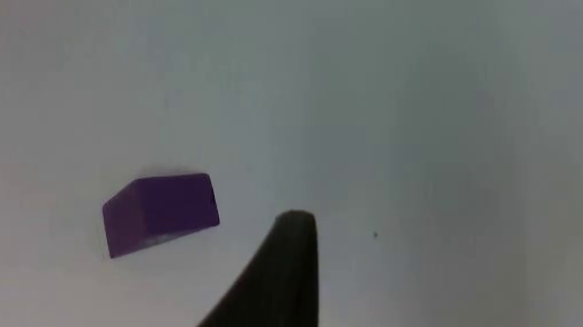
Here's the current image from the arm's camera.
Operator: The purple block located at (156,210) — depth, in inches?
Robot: 13.7
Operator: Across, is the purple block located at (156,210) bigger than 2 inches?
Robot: no
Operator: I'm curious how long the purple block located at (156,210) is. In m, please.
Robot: 0.058
